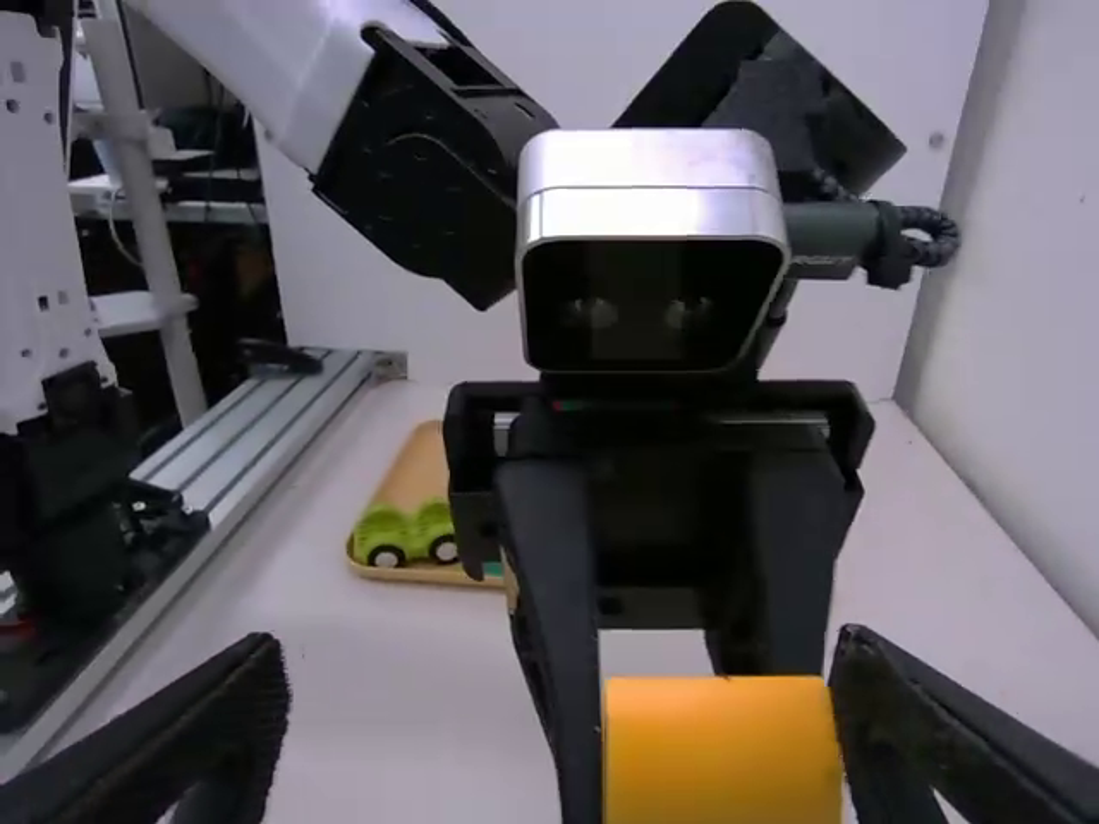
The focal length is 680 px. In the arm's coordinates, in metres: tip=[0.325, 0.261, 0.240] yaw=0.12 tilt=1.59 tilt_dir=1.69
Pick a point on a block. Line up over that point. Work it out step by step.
Block: pixel (722, 752)
Spot straight below the gripper: (553, 803)
Gap right in the image ≈ 0.021 m
Gap up in the image ≈ -0.013 m (measured parallel to the ground, though from here the point appears above the landing spot)
Image right, in the arm's axes = (cos(yaw), sin(yaw)) = (cos(0.12), sin(0.12)) = (0.993, 0.120)
Image up, in the arm's axes = (-sin(yaw), cos(yaw)) = (-0.120, 0.993)
Move = gap right × image right + gap up × image up = 0.021 × (0.993, 0.120) + (-0.013) × (-0.120, 0.993) = (0.022, -0.010) m
New position = tip + move = (0.325, 0.261) + (0.022, -0.010) = (0.347, 0.251) m
Distance to move = √(0.022² + (-0.010)²) = 0.024 m
Lined up to begin with (within 0.02 m)? 0.024 ≥ 0.02, so no
